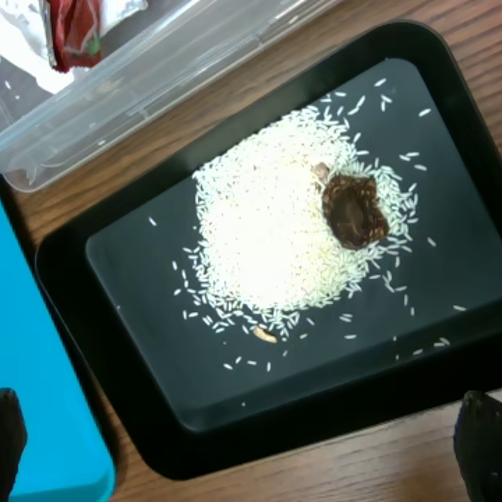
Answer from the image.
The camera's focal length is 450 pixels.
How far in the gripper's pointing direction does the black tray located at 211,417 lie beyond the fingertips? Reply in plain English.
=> That'd be 178 millimetres.
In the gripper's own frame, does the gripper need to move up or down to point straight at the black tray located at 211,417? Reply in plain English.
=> Go down.
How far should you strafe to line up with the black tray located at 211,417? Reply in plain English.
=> 20 millimetres to the left.
